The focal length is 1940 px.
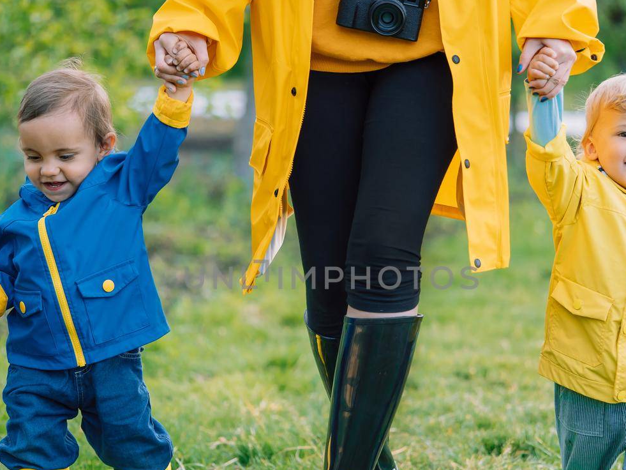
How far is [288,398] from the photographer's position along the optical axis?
823 cm

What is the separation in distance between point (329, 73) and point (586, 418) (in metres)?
1.11

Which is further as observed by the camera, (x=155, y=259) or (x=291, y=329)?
(x=155, y=259)

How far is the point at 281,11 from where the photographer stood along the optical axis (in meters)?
4.83

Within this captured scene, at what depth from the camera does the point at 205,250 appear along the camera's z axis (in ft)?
45.6

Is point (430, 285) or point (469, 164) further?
point (430, 285)

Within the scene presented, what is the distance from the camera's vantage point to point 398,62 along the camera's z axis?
4785mm

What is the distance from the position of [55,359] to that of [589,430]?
138 centimetres

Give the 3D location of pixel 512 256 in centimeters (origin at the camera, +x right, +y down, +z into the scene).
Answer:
(160, 17, 1553)

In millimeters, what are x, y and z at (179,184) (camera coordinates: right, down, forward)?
(-1287, -489, 18775)

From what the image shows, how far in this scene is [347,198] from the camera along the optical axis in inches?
197

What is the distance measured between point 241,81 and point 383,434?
4025 cm

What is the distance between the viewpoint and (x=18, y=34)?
11440mm

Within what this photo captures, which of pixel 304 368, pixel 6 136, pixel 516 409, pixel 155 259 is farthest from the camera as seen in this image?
pixel 6 136

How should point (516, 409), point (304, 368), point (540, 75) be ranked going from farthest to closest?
point (304, 368)
point (516, 409)
point (540, 75)

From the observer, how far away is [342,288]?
5.24m

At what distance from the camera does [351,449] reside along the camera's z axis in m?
4.73

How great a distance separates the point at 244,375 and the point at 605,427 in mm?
4084

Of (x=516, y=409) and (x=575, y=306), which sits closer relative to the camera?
(x=575, y=306)

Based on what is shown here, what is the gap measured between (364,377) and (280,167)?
2.02 feet

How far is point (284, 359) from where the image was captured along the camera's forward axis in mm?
9265

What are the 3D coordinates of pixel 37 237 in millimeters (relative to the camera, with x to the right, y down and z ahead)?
(-701, 7, 4944)

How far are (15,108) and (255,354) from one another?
13.0 feet
